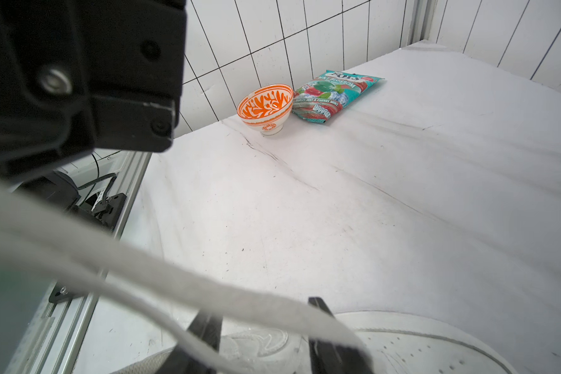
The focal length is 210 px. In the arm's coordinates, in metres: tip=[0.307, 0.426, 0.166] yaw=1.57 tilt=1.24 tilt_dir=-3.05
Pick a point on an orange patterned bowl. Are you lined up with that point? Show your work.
Orange patterned bowl: at (264, 105)
Going straight down, the gripper lands at: (305, 359)
Error right in the picture ≈ -0.029 m
Error up in the picture ≈ 0.404 m
Picture right, in the arm's axes = (cos(yaw), sin(yaw)) = (cos(1.57), sin(1.57)) = (0.001, 1.000)
Picture up, in the arm's axes = (-sin(yaw), cos(yaw)) = (-1.000, 0.001)
Move = error right × picture right + error up × picture up = -0.029 × (0.001, 1.000) + 0.404 × (-1.000, 0.001) = (-0.404, -0.029) m
Target = tip + move = (0.307, 0.426) + (-0.404, -0.029) = (-0.097, 0.397) m
Length of the move = √((-0.404)² + (-0.029)²) = 0.405 m
Lined up (within 0.02 m)? 0.405 ≥ 0.02, so no
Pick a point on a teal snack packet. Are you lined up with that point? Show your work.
Teal snack packet: at (321, 98)
Going straight down, the gripper lands at: (305, 359)
Error right in the picture ≈ 0.084 m
Error up in the picture ≈ 0.373 m
Picture right, in the arm's axes = (cos(yaw), sin(yaw)) = (cos(1.57), sin(1.57)) = (0.001, 1.000)
Picture up, in the arm's axes = (-sin(yaw), cos(yaw)) = (-1.000, 0.001)
Move = error right × picture right + error up × picture up = 0.084 × (0.001, 1.000) + 0.373 × (-1.000, 0.001) = (-0.373, 0.084) m
Target = tip + move = (0.307, 0.426) + (-0.373, 0.084) = (-0.066, 0.510) m
Length of the move = √((-0.373)² + 0.084²) = 0.382 m
Lined up (within 0.02 m)? 0.382 ≥ 0.02, so no
